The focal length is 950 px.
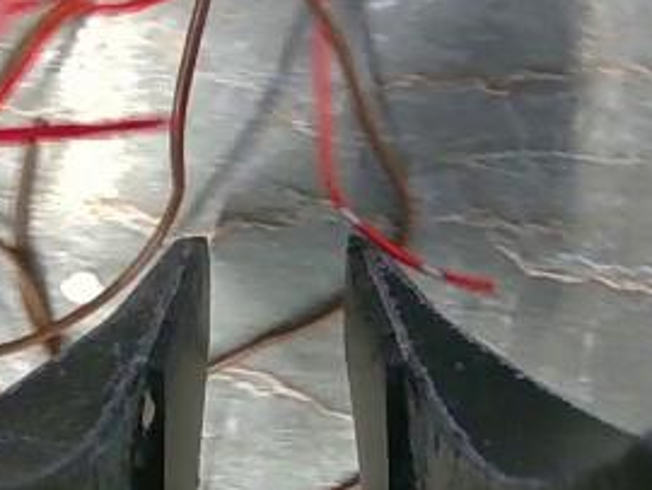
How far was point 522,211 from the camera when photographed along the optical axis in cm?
14.9

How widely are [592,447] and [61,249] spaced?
0.112m

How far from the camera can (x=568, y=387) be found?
15.9cm

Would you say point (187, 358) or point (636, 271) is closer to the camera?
point (187, 358)

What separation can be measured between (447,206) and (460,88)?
0.019 m

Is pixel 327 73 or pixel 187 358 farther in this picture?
pixel 327 73

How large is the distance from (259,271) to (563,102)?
56mm

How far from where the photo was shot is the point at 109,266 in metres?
0.163

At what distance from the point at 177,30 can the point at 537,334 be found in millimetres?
76

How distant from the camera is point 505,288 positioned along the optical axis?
0.506 ft

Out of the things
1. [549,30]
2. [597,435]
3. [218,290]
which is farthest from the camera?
[218,290]

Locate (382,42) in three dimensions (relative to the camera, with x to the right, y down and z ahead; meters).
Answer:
(0.009, -0.031, 0.142)

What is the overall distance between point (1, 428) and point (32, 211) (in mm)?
86

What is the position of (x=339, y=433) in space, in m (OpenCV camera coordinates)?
(0.002, 0.032, 0.169)

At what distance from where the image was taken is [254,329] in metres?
0.163

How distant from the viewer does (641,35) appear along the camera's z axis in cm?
13.6

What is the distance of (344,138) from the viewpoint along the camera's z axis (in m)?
0.148

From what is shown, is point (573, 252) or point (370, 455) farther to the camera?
point (573, 252)

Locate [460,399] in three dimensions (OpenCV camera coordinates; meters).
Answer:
(0.012, 0.014, 0.088)

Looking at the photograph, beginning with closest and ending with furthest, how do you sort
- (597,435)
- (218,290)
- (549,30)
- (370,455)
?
1. (597,435)
2. (370,455)
3. (549,30)
4. (218,290)

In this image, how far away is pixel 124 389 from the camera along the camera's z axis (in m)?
0.090

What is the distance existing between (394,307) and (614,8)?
57 mm

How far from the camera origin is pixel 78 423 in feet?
0.270
